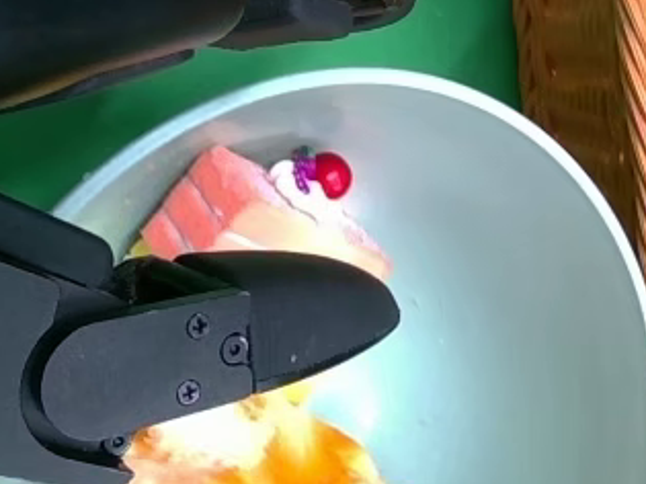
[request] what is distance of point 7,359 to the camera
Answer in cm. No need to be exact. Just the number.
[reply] 10
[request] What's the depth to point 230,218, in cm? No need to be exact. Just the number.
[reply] 19
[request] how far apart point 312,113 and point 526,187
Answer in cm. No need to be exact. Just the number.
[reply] 7
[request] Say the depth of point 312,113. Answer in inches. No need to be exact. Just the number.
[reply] 8
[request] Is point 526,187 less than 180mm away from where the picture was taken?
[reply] Nope
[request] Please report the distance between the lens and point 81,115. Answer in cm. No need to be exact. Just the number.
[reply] 24
